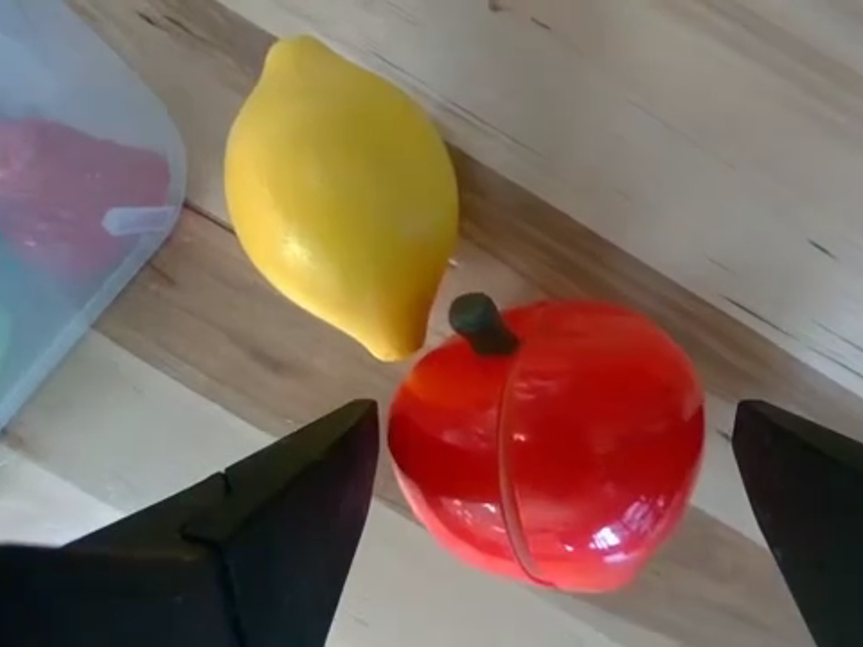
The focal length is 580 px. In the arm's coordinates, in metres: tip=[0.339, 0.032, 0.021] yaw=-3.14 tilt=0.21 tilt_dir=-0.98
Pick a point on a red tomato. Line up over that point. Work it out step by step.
Red tomato: pixel (545, 432)
Going straight down, the gripper lands at: (570, 430)
Gap right in the picture ≈ -0.003 m
Gap up in the picture ≈ 0.006 m
Picture right, in the arm's axes = (cos(yaw), sin(yaw)) = (cos(-3.14), sin(-3.14)) = (-1.000, -0.002)
Picture up, in the arm's axes = (-sin(yaw), cos(yaw)) = (0.002, -1.000)
Move = gap right × picture right + gap up × picture up = -0.003 × (-1.000, -0.002) + 0.006 × (0.002, -1.000) = (0.003, -0.006) m
Target = tip + move = (0.339, 0.032) + (0.003, -0.006) = (0.342, 0.026) m
Distance to move = √(0.003² + (-0.006)²) = 0.007 m
Lined up already (within 0.02 m)? 0.007 < 0.02, so yes
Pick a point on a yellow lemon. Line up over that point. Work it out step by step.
Yellow lemon: pixel (338, 164)
Going straight down, the gripper lands at: (570, 430)
Gap right in the picture ≈ -0.040 m
Gap up in the picture ≈ 0.049 m
Picture right, in the arm's axes = (cos(yaw), sin(yaw)) = (cos(-3.14), sin(-3.14)) = (-1.000, -0.002)
Picture up, in the arm's axes = (-sin(yaw), cos(yaw)) = (0.002, -1.000)
Move = gap right × picture right + gap up × picture up = -0.040 × (-1.000, -0.002) + 0.049 × (0.002, -1.000) = (0.040, -0.049) m
Target = tip + move = (0.339, 0.032) + (0.040, -0.049) = (0.379, -0.017) m
Distance to move = √(0.040² + (-0.049)²) = 0.063 m
Lined up already (within 0.02 m)? 0.063 ≥ 0.02, so no
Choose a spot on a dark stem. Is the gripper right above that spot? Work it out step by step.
Dark stem: pixel (473, 315)
Going straight down, the gripper lands at: (570, 430)
Gap right in the picture ≈ -0.016 m
Gap up in the picture ≈ 0.023 m
Picture right, in the arm's axes = (cos(yaw), sin(yaw)) = (cos(-3.14), sin(-3.14)) = (-1.000, -0.002)
Picture up, in the arm's axes = (-sin(yaw), cos(yaw)) = (0.002, -1.000)
Move = gap right × picture right + gap up × picture up = -0.016 × (-1.000, -0.002) + 0.023 × (0.002, -1.000) = (0.016, -0.023) m
Target = tip + move = (0.339, 0.032) + (0.016, -0.023) = (0.355, 0.009) m
Distance to move = √(0.016² + (-0.023)²) = 0.028 m
Lined up (within 0.02 m)? 0.028 ≥ 0.02, so no
